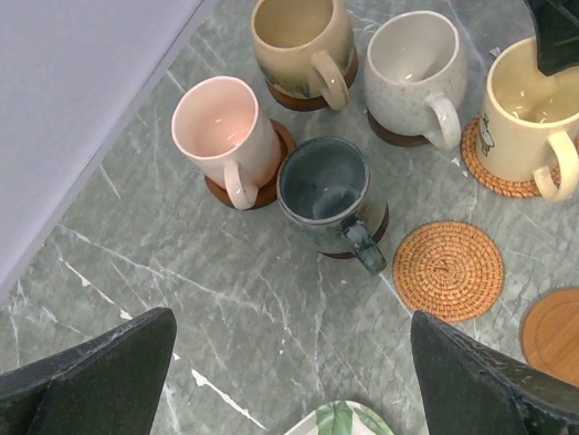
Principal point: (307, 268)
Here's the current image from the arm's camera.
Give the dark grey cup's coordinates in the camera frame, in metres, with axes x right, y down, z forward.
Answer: 0.016, -0.095, 0.414
